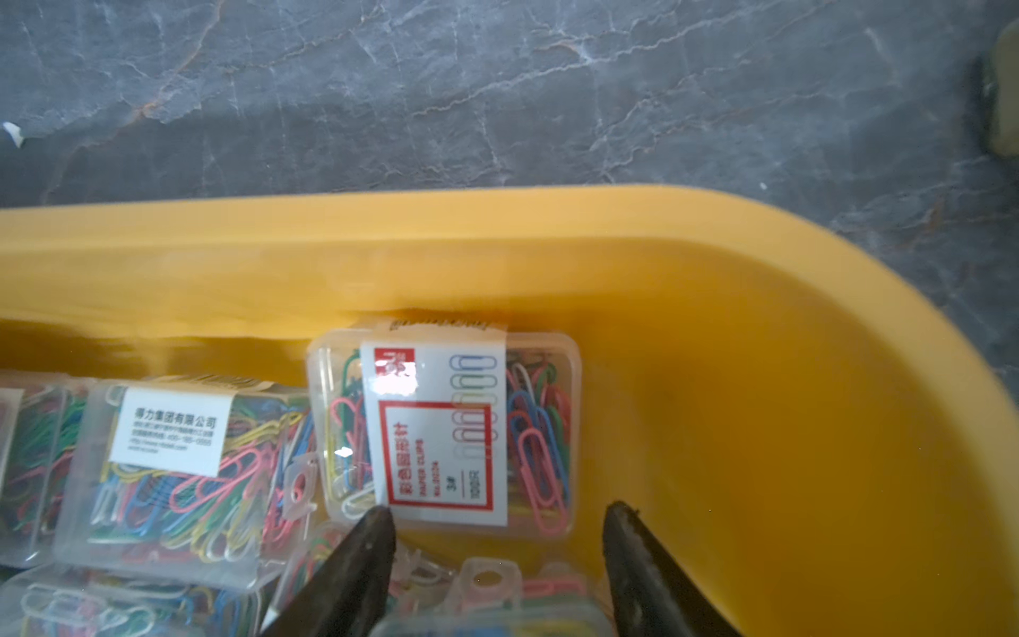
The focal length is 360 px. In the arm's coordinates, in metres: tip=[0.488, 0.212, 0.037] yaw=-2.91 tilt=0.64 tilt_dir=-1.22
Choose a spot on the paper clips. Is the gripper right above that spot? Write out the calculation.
Paper clips: at (441, 430)
Going straight down, the gripper lands at: (501, 521)
Error right in the picture ≈ -0.016 m
Error up in the picture ≈ 0.022 m
Picture right, in the arm's axes = (cos(yaw), sin(yaw)) = (cos(-2.91), sin(-2.91)) = (-0.973, -0.230)
Picture up, in the arm's axes = (-sin(yaw), cos(yaw)) = (0.230, -0.973)
Move = error right × picture right + error up × picture up = -0.016 × (-0.973, -0.230) + 0.022 × (0.230, -0.973) = (0.021, -0.018) m
Goal = tip + move = (0.488, 0.212) + (0.021, -0.018) = (0.509, 0.194) m
Distance to move = √(0.021² + (-0.018)²) = 0.028 m
Lined up (within 0.02 m)? 0.028 ≥ 0.02, so no
